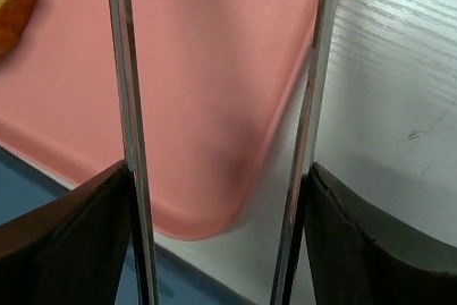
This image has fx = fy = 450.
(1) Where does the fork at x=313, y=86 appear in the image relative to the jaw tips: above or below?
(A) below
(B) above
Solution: (B) above
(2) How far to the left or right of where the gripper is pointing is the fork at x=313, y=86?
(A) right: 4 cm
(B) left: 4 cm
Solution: (A) right: 4 cm
